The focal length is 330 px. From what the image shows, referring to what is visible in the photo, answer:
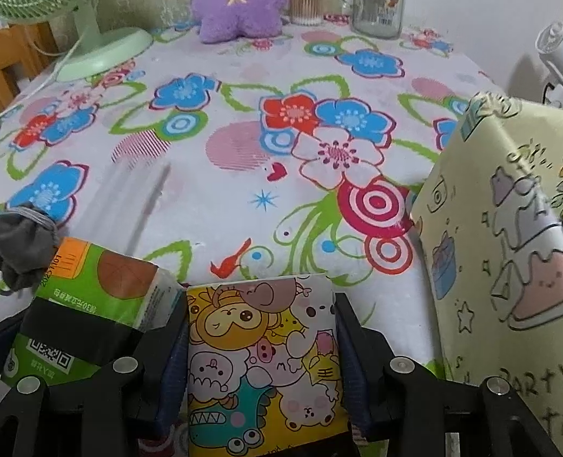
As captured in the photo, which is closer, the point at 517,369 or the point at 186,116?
the point at 517,369

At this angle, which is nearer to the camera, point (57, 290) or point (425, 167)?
point (57, 290)

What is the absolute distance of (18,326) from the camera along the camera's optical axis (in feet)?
0.323

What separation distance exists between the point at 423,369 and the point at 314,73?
0.330 m

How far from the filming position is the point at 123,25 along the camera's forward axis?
48.2 cm

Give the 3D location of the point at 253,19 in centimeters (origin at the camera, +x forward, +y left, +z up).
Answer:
(38.8, 3.5, 28.3)

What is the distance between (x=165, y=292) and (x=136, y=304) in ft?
0.041

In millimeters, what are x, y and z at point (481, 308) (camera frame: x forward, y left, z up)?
(108, -76, -31)

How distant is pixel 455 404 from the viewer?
0.065 metres

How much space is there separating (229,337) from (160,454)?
8.5 cm

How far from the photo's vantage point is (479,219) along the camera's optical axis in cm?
11.3

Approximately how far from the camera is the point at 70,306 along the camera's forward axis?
10.5 cm

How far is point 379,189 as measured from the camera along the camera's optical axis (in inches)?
8.69

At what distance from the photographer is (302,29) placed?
1.426 feet

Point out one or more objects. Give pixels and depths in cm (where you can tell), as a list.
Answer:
- green pack (88, 307): 10.6 cm
- yellow cartoon gift bag (552, 257)
- yellow cartoon tissue pack (265, 366): 9.2 cm

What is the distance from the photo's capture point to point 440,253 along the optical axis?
0.151 m

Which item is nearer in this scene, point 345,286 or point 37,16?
point 345,286

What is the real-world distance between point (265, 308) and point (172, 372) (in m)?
0.035
